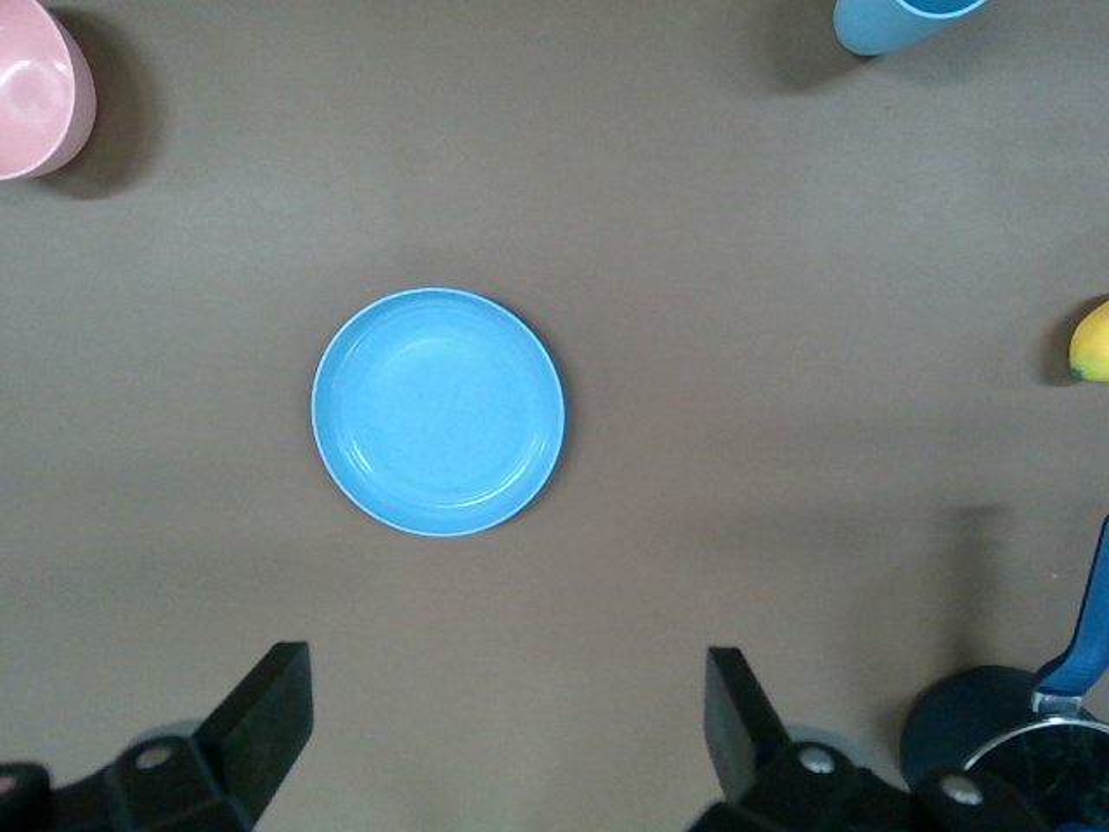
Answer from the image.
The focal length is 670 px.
How much distance separates the camera from the blue plate at <437, 411>?

54.6 centimeters

Can I get the width of the blue plate at <437, 411>?

20.3 centimeters

